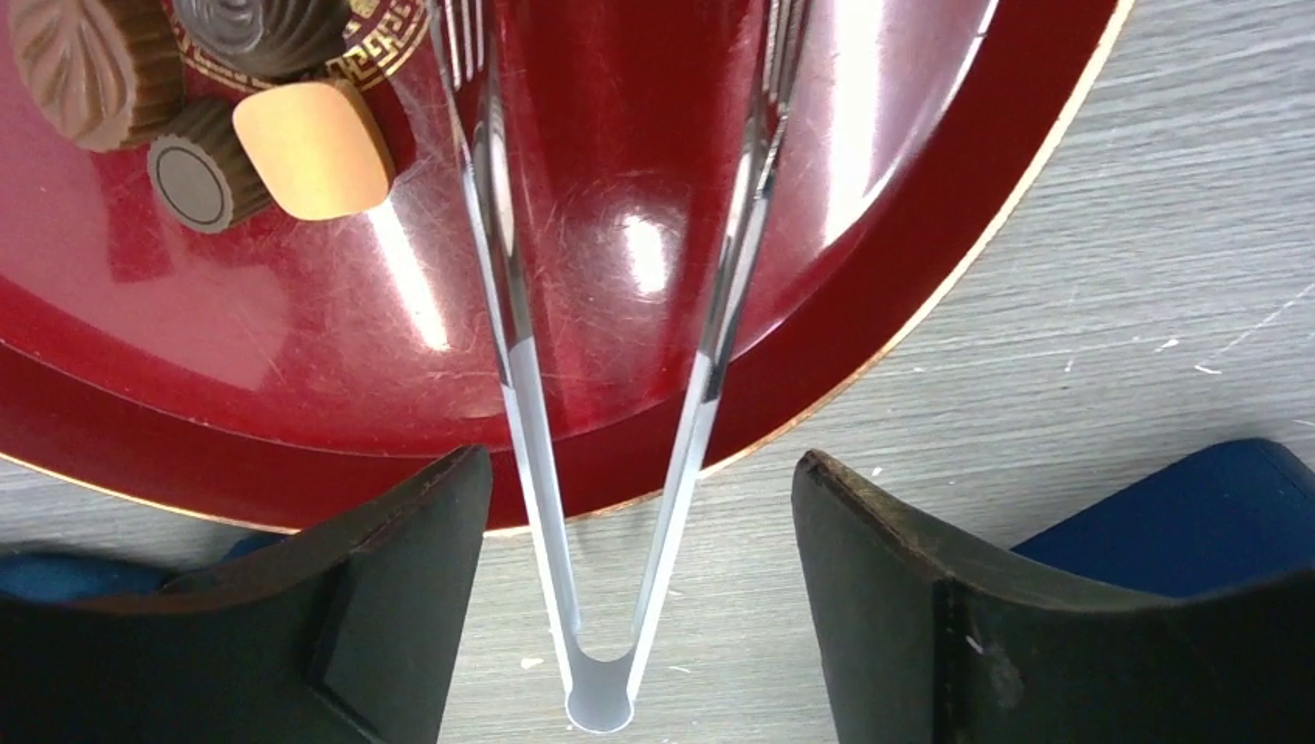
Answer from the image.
From the red tray at (248, 368), how far is the chocolate at (207, 185)? Reply in plain English.
Answer: About 0.066 m apart.
Which one is deeper in the image, the chocolate at (207, 185) or the red tray? Reply in plain English.
Answer: The farther one is the red tray.
Please work out how wide the chocolate at (207, 185) is. Reply in plain English.
Answer: Around 0.020 m, I'd say.
